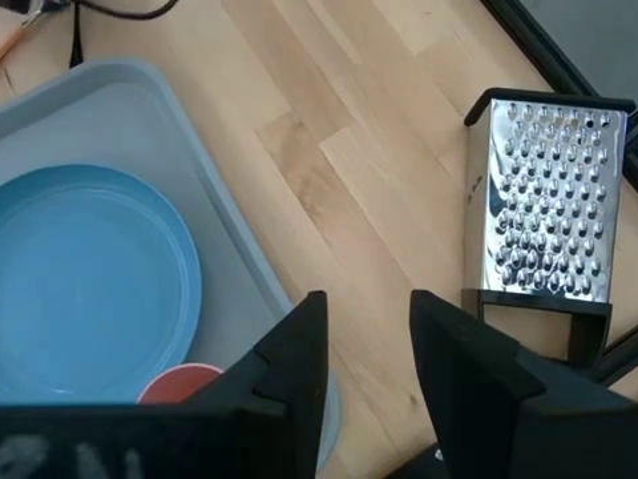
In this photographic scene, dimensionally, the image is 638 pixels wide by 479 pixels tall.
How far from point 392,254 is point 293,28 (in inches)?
10.86

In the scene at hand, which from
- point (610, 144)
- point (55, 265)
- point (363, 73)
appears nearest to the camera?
point (610, 144)

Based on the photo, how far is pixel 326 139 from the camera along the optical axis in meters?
0.449

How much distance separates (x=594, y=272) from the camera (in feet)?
1.177

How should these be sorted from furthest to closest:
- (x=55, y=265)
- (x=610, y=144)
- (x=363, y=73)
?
(x=363, y=73)
(x=55, y=265)
(x=610, y=144)

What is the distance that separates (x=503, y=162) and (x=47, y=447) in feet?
1.276

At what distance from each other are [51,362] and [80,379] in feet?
0.107

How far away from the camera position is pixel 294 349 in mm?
75

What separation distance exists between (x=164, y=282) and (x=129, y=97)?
205 millimetres

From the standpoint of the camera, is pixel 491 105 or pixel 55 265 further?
pixel 55 265

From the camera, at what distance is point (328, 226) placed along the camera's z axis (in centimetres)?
42.7

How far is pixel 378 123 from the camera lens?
1.483 ft

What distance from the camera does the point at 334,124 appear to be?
1.484 feet

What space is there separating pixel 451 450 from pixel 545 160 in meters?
0.350

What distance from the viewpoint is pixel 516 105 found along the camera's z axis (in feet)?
1.214

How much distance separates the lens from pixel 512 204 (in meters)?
0.365

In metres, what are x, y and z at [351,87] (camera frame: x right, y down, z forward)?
(0.035, -0.164, 0.462)

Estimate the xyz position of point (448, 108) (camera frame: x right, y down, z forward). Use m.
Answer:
(0.138, -0.139, 0.455)

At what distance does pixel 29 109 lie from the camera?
44.3 cm

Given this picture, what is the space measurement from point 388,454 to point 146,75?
438 millimetres

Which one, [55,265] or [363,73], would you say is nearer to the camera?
[55,265]

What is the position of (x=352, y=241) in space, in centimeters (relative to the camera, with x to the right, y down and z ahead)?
(3.4, 0.2, 42.4)

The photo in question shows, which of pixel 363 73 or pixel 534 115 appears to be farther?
pixel 363 73
